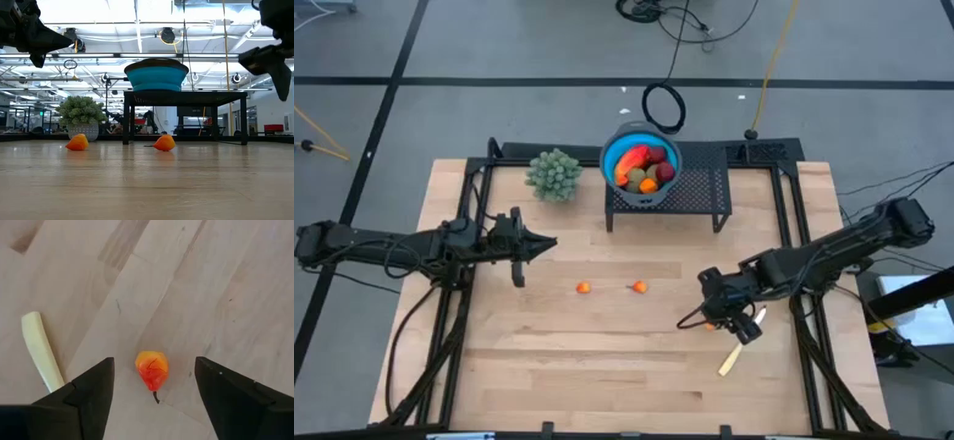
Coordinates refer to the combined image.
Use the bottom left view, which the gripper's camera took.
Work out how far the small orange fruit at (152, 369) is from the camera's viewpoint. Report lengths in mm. 165mm
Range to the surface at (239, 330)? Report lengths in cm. 18.8cm
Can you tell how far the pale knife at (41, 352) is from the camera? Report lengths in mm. 177mm
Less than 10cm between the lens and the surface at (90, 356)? No
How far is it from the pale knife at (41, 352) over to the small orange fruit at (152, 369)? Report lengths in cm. 10.3cm
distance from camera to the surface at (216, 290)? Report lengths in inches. 7.5in
